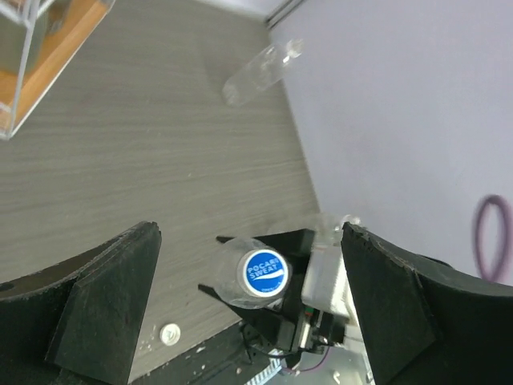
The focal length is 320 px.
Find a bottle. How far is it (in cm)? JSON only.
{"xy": [268, 67], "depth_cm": 61.0}
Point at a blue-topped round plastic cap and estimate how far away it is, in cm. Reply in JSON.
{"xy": [266, 269], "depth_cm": 19.7}
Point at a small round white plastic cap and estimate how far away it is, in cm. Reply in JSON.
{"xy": [170, 333], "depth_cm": 49.4}
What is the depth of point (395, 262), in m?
0.10
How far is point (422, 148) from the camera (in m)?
0.69
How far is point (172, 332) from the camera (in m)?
0.50
